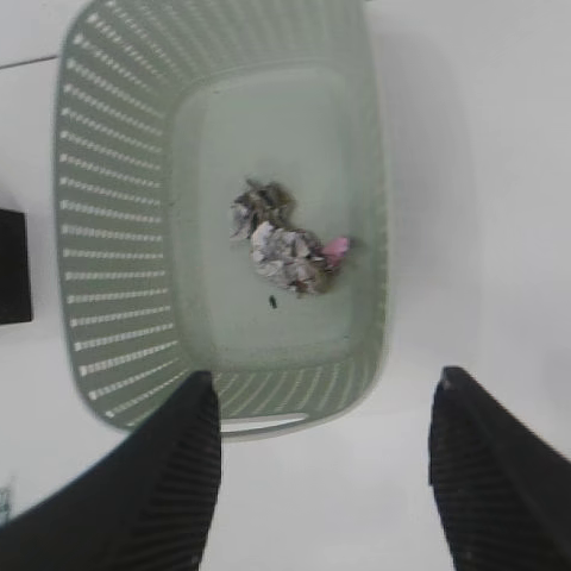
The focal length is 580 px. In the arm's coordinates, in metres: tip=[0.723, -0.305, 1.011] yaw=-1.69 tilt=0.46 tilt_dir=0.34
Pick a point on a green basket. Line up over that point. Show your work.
Green basket: at (188, 98)
Spot straight below the gripper: (379, 316)
Offset right in the image ≈ -0.125 m
Offset up in the image ≈ 0.122 m
Image right, in the arm's axes = (cos(yaw), sin(yaw)) = (cos(-1.69), sin(-1.69)) = (-0.119, -0.993)
Image up, in the arm's axes = (-sin(yaw), cos(yaw)) = (0.993, -0.119)
Move = offset right * image right + offset up * image up = -0.125 * (-0.119, -0.993) + 0.122 * (0.993, -0.119) = (0.136, 0.110) m
Target = tip + move = (0.723, -0.305) + (0.136, 0.110) = (0.859, -0.195) m
Length of the move = sqrt(0.136^2 + 0.110^2) = 0.175 m
Already lined up (within 0.02 m)? 0.175 >= 0.02, so no
